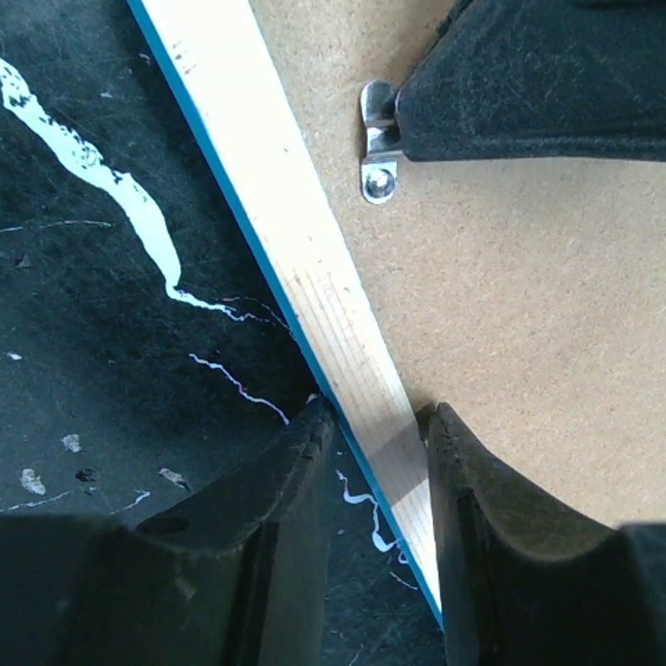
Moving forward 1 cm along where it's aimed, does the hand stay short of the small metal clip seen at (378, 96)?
yes
